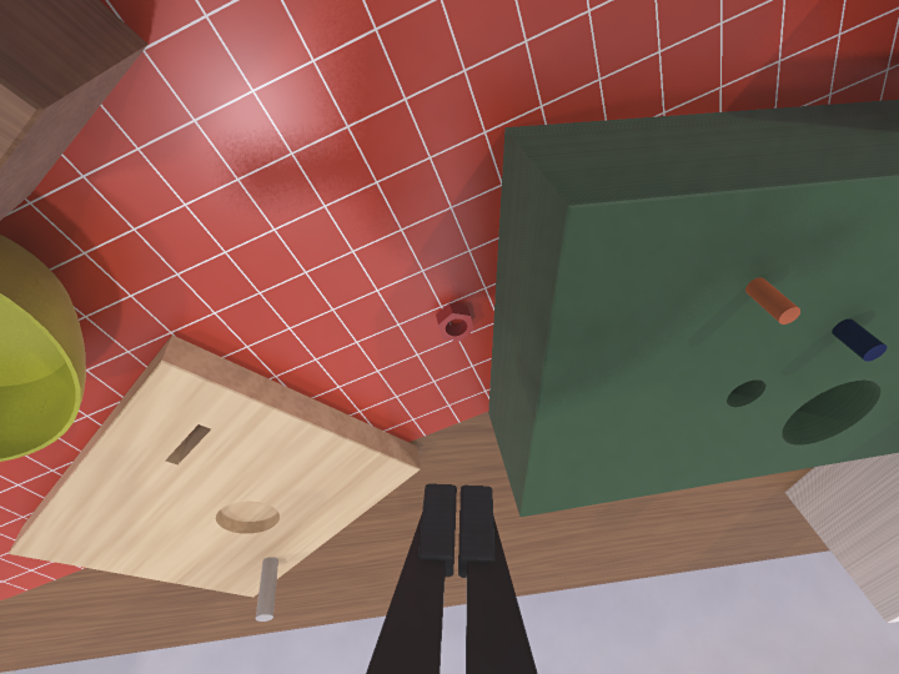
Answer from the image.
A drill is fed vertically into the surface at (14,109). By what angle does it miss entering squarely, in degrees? Approx. 0°.
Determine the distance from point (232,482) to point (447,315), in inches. Approx. 5 in.
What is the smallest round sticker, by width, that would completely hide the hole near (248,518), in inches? Approx. 1 in.
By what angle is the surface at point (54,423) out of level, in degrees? Approx. 77°.
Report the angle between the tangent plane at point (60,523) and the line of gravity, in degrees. Approx. 90°.
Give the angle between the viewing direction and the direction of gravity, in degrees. Approx. 41°.
